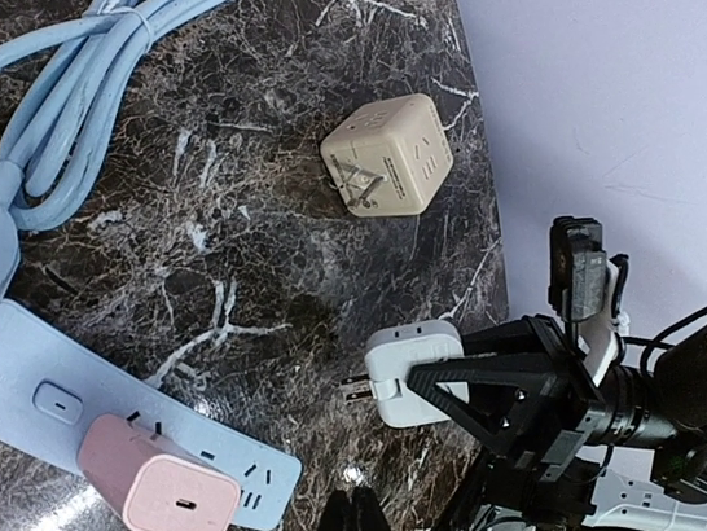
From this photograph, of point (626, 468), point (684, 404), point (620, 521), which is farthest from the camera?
point (626, 468)

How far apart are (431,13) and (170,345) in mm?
378

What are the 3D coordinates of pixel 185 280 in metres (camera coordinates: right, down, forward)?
(-0.077, 0.007, 0.194)

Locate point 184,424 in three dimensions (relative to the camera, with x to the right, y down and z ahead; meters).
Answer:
(-0.068, 0.064, 0.163)

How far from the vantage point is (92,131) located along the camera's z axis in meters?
0.13

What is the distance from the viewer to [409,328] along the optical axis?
0.825 ft

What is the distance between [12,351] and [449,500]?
1.525ft

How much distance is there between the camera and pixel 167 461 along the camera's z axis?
0.11 metres

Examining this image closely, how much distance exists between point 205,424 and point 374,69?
0.26 metres

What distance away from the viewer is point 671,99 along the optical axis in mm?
398

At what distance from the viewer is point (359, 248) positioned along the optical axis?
297 millimetres

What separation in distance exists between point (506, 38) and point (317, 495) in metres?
0.52

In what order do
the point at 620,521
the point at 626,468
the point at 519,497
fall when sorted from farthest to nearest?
the point at 626,468 > the point at 519,497 > the point at 620,521

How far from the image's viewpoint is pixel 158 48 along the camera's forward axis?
17.4 cm

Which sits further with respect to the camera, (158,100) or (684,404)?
(684,404)

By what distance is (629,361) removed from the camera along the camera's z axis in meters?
0.55

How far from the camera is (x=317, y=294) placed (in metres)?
0.27

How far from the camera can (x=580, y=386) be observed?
21.4cm

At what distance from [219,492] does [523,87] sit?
529mm

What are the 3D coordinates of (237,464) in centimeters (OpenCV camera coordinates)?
(-5.3, 9.1, 18.4)

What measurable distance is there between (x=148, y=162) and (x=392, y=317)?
214 millimetres
